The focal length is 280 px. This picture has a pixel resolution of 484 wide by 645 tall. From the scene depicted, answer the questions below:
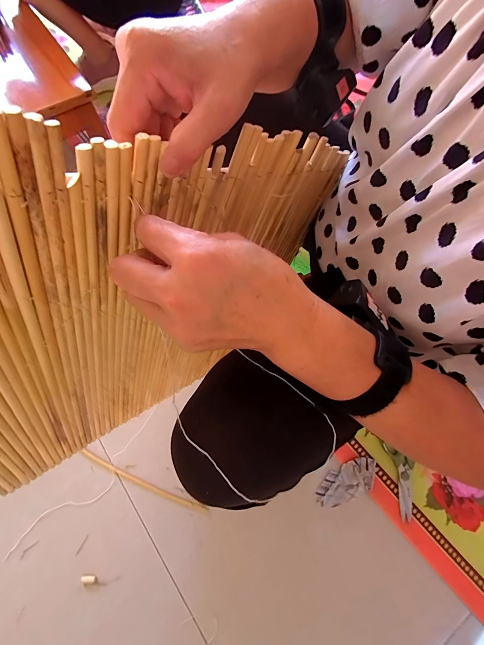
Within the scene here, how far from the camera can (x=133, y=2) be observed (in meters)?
0.725

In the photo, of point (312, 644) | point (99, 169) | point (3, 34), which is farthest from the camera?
point (312, 644)

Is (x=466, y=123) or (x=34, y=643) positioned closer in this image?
(x=466, y=123)

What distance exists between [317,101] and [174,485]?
696mm

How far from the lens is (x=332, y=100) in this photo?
0.234 meters

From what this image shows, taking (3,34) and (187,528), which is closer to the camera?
(187,528)

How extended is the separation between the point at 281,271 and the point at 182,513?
2.061 ft

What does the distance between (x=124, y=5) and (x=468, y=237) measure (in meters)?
1.048

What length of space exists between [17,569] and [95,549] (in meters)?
0.147

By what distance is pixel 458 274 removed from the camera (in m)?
0.194

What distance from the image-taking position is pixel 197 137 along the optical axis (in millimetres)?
172

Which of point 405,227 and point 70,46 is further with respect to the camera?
point 70,46

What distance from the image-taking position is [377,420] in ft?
0.650

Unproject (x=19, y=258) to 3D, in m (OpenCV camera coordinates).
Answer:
(-0.137, -0.040, 0.170)

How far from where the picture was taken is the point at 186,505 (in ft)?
1.951

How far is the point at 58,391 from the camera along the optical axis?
30.1cm

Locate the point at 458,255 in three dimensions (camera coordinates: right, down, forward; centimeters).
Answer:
(14.4, -4.5, 18.3)

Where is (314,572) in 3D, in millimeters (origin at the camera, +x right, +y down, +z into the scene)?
(265, 915, 1008)

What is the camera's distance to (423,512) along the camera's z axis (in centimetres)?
58.9

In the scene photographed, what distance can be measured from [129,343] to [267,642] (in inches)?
38.85

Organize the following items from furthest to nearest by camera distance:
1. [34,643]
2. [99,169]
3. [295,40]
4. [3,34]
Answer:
[3,34] → [34,643] → [295,40] → [99,169]

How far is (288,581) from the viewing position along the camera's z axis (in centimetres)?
95.6

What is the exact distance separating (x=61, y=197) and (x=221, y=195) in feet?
0.429
